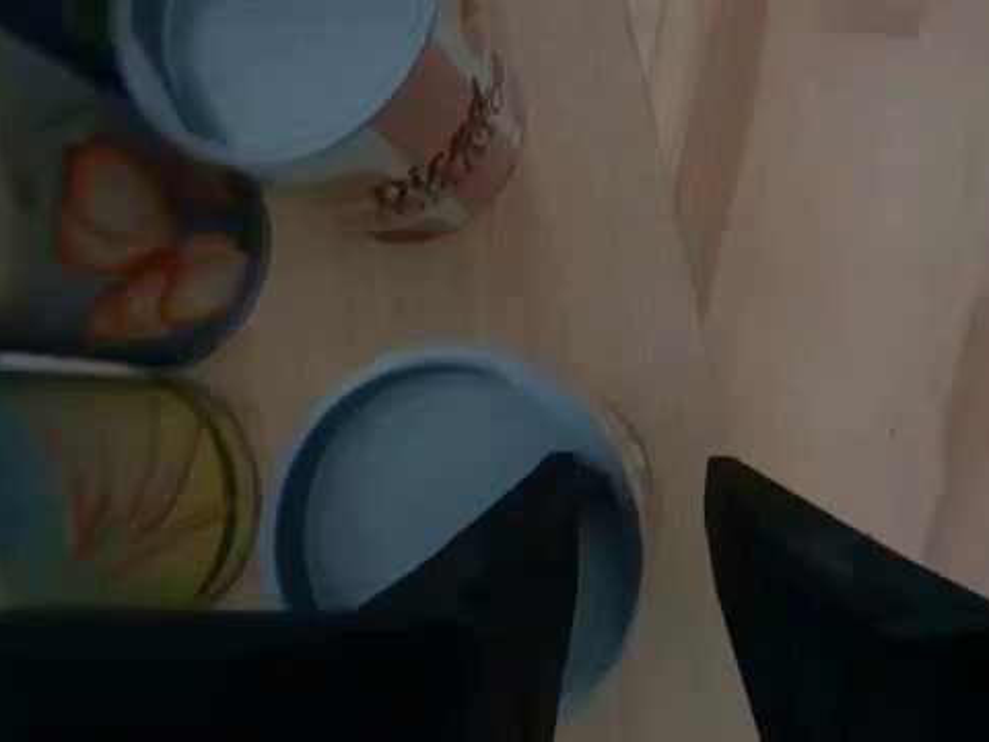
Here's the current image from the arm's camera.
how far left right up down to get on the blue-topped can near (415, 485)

left 4.0 cm, up 0.1 cm

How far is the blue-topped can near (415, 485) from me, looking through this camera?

11.0 cm

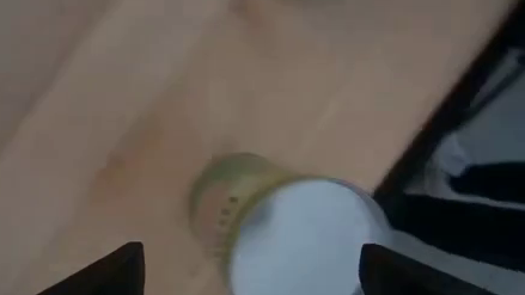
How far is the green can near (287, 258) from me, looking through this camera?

15.2 cm

